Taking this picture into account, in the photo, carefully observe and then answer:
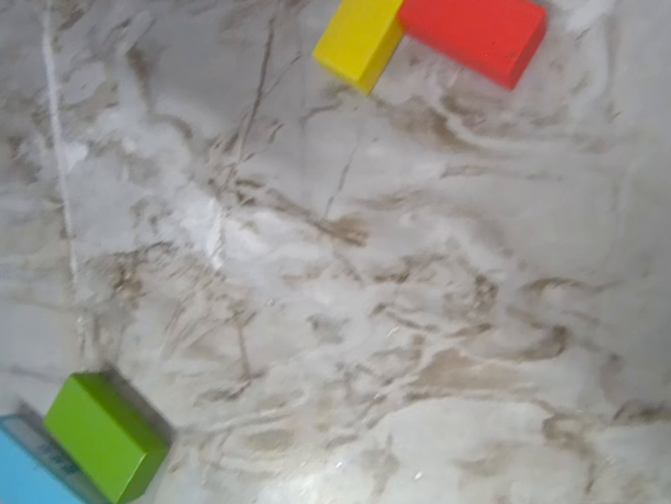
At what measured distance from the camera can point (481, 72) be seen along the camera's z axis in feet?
0.650

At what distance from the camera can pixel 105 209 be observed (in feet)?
0.936

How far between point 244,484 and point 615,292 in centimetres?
18.6

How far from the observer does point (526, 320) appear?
0.571 ft

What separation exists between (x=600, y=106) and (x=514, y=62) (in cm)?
4.1

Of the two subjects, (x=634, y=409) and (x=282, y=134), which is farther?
(x=282, y=134)

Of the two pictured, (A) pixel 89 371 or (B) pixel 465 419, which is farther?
(A) pixel 89 371

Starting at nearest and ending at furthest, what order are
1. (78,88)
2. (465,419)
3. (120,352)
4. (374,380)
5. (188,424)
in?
1. (465,419)
2. (374,380)
3. (188,424)
4. (120,352)
5. (78,88)

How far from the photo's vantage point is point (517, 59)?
18.2 centimetres

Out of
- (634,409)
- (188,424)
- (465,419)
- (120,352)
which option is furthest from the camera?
(120,352)

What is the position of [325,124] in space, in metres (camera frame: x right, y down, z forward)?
(-0.002, -0.057, 0.233)

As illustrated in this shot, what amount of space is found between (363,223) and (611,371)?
124 millimetres

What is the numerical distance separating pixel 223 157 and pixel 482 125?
0.442 ft

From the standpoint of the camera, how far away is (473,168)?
0.643ft

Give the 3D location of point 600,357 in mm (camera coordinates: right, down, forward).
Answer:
(106, 39, 159)

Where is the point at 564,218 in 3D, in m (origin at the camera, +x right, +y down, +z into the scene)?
(0.096, -0.013, 0.175)

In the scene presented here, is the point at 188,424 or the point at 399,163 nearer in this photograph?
the point at 399,163

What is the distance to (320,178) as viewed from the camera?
9.02 inches

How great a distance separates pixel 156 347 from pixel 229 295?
0.048m

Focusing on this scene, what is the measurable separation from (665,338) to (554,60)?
120mm

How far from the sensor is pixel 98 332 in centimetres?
27.3

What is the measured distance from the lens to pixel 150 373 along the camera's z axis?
0.253m

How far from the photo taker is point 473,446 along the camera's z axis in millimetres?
175
